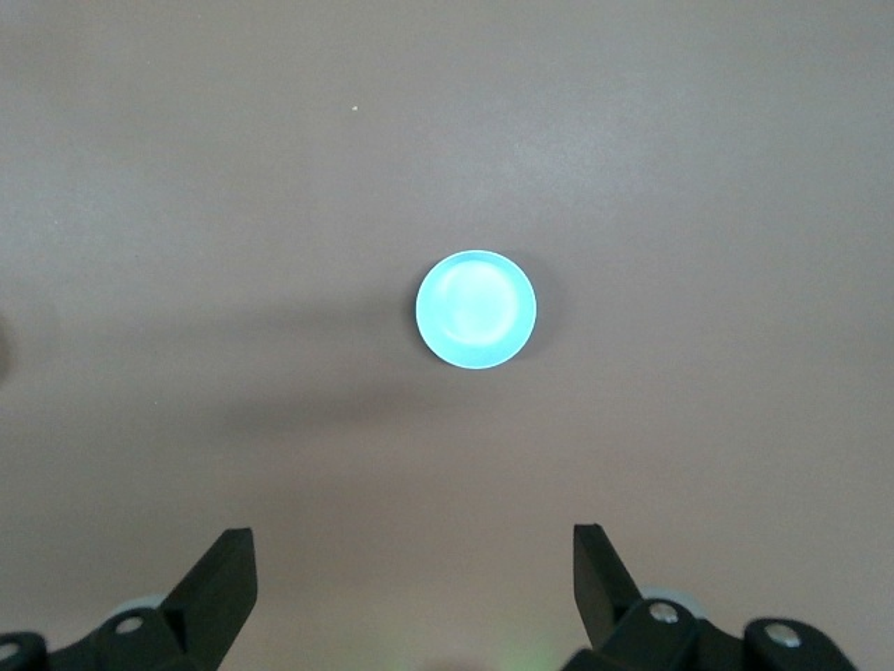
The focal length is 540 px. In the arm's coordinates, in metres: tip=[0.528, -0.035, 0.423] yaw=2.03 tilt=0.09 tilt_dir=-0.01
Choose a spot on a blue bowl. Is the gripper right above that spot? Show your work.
Blue bowl: at (477, 308)
Where the gripper would land: (452, 316)
Error right in the image ~ 0.027 m
Error up in the image ~ 0.009 m
Image right, in the arm's axes = (cos(yaw), sin(yaw)) = (cos(2.03), sin(2.03)) = (-0.443, 0.896)
Image up, in the arm's axes = (-sin(yaw), cos(yaw)) = (-0.896, -0.443)
Move = error right * image right + error up * image up = 0.027 * (-0.443, 0.896) + 0.009 * (-0.896, -0.443) = (-0.020, 0.020) m
Goal = tip + move = (0.528, -0.035) + (-0.020, 0.020) = (0.508, -0.015) m
Length of the move = sqrt((-0.020)**2 + 0.020**2) = 0.028 m
Lined up (within 0.02 m)? 0.028 >= 0.02, so no
